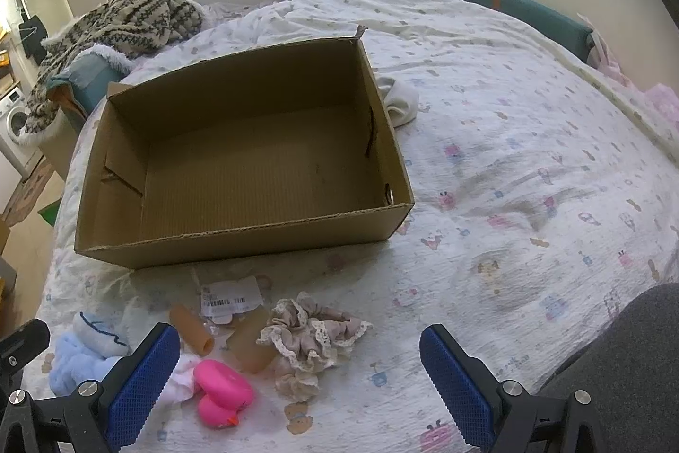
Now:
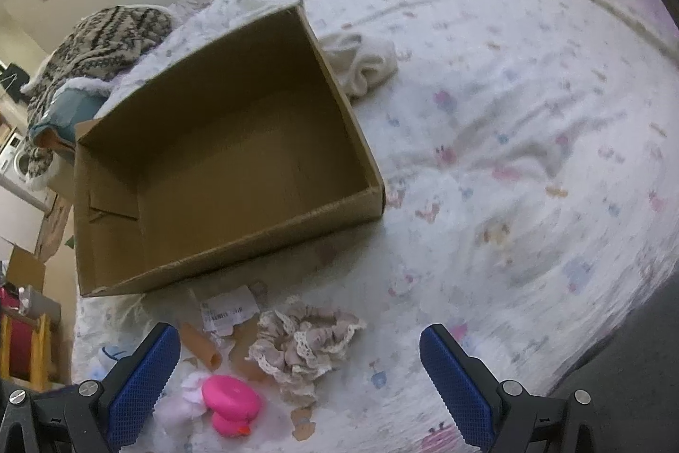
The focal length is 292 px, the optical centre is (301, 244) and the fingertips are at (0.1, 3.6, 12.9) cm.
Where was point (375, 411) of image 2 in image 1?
[375, 407]
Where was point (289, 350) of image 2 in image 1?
[305, 338]
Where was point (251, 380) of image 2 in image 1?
[245, 371]
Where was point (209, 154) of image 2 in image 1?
[231, 150]
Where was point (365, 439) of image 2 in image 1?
[366, 433]
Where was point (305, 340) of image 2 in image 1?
[324, 328]
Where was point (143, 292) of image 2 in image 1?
[132, 268]
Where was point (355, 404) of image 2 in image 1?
[355, 401]
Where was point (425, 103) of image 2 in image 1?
[437, 152]
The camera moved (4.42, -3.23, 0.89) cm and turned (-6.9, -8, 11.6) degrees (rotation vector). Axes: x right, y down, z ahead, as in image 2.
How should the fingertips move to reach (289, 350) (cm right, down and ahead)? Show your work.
Same point in image 1: (305, 338)
Lens distortion: small
With the camera's turn undone = (305, 338) rotated by (6.9, 8, -11.6) degrees = (360, 295)
Shift in x = 360 - 289 = 71 px
Pixels from centre = 360 - 301 = 59 px
Depth = (focal length * move right - pixels from centre * move ahead) / shift = (292 * 4.42 - 59 * 0.89) / 71 = (1290.64 - 52.51) / 71 = 1238.13 / 71 = 17.4 cm
Right of the camera ≈ -0.7 cm
Down from the camera ≈ 6.7 cm
Offset = (right, down, depth) - fingertips = (-0.7, 6.7, 17.4) - (0.1, 3.6, 12.9) = (-0.8, 3.1, 4.5) cm
If I closed now, would that point be between the fingertips? no
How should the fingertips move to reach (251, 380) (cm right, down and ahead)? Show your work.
Same point in image 1: (245, 371)
Lens distortion: small
With the camera's turn undone = (245, 371) rotated by (6.9, 8, -11.6) degrees = (309, 334)
Shift in x = 309 - 251 = 58 px
Pixels from centre = 309 - 301 = 8 px
Depth = (focal length * move right - pixels from centre * move ahead) / shift = (292 * 4.42 - 8 * 0.89) / 58 = (1290.64 - 7.12) / 58 = 1283.52 / 58 = 22.1 cm
Right of the camera ≈ -4.1 cm
Down from the camera ≈ 11.2 cm
Offset = (right, down, depth) - fingertips = (-4.1, 11.2, 22.1) - (0.1, 3.6, 12.9) = (-4.2, 7.6, 9.2) cm
If I closed now, would that point be between the fingertips? no
